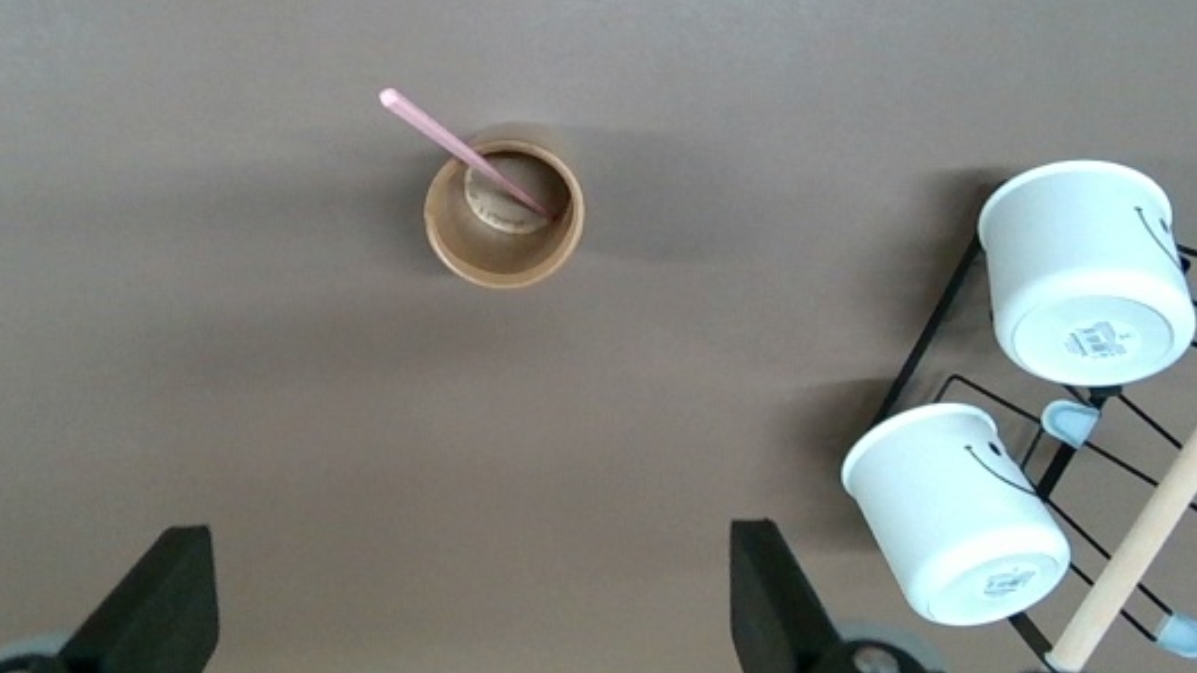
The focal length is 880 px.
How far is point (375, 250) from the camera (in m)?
0.585
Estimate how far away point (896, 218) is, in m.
0.570
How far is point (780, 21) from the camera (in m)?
0.549
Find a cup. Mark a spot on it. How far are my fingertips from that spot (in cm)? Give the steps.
Where the fingertips would meet: pixel (475, 535), depth ≈ 16.4 cm
Cup: pixel (1089, 291), depth ≈ 41.6 cm
Forward = object depth − fingertip depth = 41.6 − 16.4 = 25.2 cm
Right of the fingertips ≈ 27.6 cm
Down from the fingertips ≈ -2.4 cm
Distance = √(forward² + right² + down²) = √(25.2² + 27.6² + (-2.4)²) = 37.5 cm
